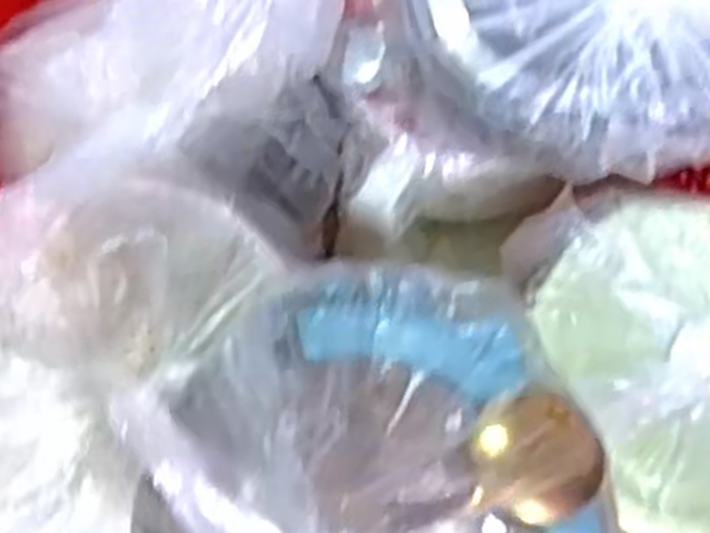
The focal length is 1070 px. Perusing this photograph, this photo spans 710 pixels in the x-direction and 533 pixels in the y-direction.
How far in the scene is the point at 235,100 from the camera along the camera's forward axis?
0.46m

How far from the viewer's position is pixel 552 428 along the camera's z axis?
1.141 feet

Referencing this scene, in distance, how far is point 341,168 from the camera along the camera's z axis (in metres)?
0.52

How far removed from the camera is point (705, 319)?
0.48 metres

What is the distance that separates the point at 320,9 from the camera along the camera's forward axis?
1.533 feet

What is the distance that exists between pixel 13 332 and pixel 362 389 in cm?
17.0

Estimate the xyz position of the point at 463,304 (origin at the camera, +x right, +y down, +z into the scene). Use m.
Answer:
(0.035, 0.012, 0.369)

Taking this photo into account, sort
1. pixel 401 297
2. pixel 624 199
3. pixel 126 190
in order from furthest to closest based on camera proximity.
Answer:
pixel 624 199 > pixel 126 190 > pixel 401 297

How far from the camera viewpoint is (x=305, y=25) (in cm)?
46.4

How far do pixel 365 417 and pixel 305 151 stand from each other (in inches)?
6.97

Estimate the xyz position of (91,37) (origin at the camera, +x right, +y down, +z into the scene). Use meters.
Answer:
(-0.105, -0.092, 0.414)

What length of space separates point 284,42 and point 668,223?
183 mm

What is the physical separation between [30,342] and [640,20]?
0.28 metres

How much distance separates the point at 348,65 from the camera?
51.5cm

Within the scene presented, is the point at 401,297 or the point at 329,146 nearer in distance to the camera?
the point at 401,297

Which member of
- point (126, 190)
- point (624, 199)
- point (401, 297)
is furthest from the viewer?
point (624, 199)

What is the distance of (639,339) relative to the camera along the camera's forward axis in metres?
0.47

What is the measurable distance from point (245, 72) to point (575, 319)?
0.572 feet

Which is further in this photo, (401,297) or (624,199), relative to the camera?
(624,199)

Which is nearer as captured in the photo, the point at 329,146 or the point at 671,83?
the point at 671,83

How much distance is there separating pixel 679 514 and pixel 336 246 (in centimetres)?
20.5

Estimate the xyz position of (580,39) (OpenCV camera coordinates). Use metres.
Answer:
(0.089, -0.091, 0.443)

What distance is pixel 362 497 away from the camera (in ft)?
1.07
